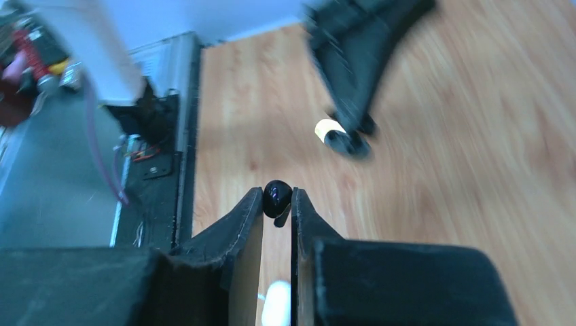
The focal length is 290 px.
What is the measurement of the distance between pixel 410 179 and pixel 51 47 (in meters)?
0.934

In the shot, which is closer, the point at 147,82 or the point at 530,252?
the point at 530,252

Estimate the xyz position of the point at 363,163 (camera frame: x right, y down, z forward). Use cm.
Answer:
(12.6, 0.3, 47.1)

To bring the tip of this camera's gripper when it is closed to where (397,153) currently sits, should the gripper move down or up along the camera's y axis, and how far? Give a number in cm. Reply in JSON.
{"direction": "up", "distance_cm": 3.0}

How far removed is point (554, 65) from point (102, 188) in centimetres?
83.9

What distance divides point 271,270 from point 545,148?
0.429 m

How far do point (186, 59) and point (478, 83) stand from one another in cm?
61.9

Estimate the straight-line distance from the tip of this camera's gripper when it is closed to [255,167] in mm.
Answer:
376

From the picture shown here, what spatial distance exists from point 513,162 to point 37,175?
93.4 centimetres

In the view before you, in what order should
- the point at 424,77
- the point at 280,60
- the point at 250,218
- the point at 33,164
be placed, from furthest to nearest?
the point at 33,164 → the point at 280,60 → the point at 424,77 → the point at 250,218

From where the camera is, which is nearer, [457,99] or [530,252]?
[530,252]

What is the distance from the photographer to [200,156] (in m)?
0.567

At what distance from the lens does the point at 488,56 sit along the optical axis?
0.493 m

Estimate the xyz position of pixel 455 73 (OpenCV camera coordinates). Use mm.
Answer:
(293, -152, 498)

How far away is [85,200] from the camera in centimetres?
59.4

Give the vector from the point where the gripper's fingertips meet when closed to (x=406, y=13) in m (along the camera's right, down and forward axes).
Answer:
(0.099, -0.132, 0.073)

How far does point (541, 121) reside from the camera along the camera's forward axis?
1.394ft

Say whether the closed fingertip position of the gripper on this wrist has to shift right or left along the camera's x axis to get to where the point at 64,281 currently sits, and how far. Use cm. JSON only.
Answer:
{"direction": "left", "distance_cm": 1.9}

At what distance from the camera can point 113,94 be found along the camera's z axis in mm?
462

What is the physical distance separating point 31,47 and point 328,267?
3.530 feet

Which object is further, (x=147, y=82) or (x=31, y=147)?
(x=31, y=147)

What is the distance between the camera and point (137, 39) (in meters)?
0.761

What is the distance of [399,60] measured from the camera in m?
0.540

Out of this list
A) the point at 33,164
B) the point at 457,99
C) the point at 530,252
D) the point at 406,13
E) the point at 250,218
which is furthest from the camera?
the point at 33,164

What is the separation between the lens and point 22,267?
0.033 metres

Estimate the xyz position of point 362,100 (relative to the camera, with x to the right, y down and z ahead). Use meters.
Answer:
(0.065, -0.051, 0.245)

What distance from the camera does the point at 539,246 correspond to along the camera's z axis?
1.183 ft
